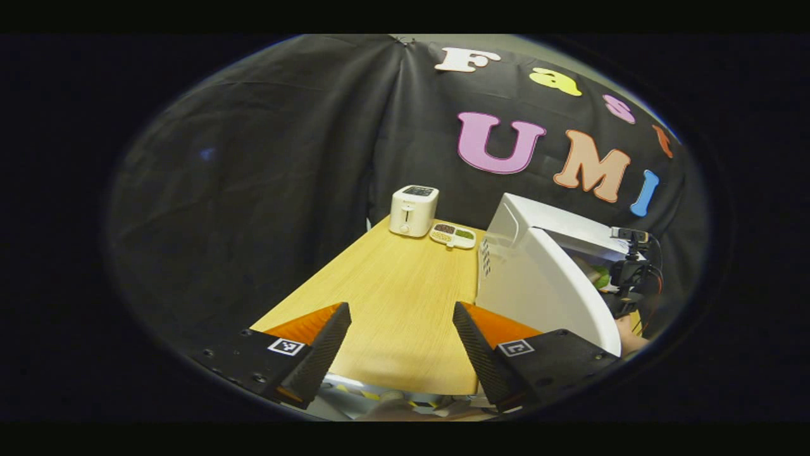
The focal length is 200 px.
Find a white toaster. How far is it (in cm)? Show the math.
Location: (414, 200)
Edge pixels: (391, 207), (434, 214)
Size in the image = sqrt((434 - 391)^2 + (214 - 207)^2) = 44 px
Real size: about 13.8 cm
Distance from the camera = focal length * real size / size in the image = 200 * 13.8 / 44 = 62.7 cm
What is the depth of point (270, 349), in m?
0.062
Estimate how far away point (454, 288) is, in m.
0.460
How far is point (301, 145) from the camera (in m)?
0.506
